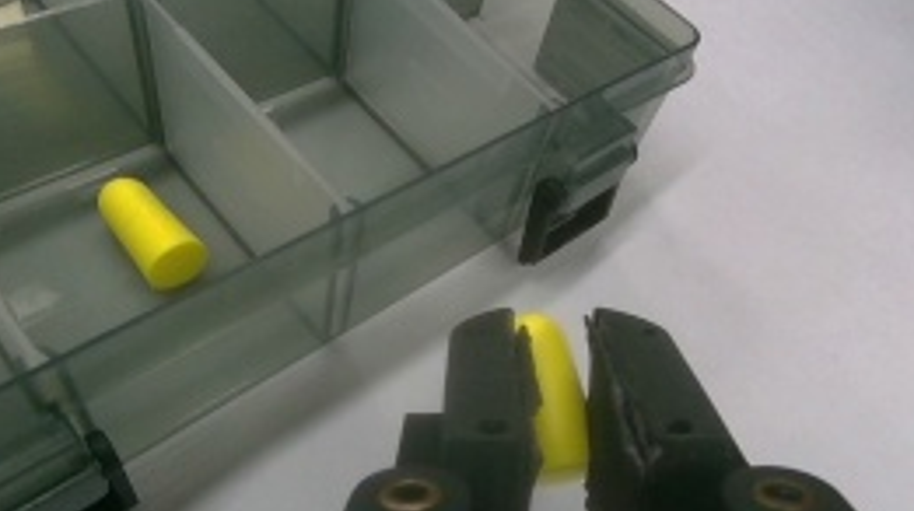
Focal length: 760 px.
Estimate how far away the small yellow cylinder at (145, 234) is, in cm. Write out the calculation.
Actual span ≈ 1.1 cm
Endpoints: (126, 253), (169, 212)
Span in the image = √((169 - 126)² + (253 - 212)²) = 59 px
Distance = focal length · actual span / span in the image = 760 · 1.1 / 59 = 14.2 cm
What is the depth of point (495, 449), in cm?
7.5
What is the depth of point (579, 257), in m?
0.182
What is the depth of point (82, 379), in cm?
9.9
